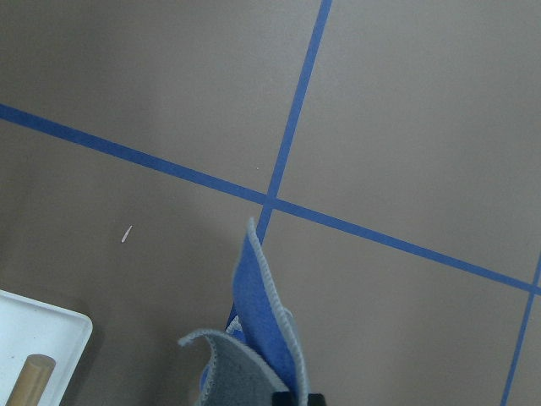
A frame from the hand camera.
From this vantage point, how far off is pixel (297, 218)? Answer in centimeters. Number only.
37.8

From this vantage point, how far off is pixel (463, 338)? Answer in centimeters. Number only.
47.2

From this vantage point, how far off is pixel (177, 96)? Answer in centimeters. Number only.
32.9

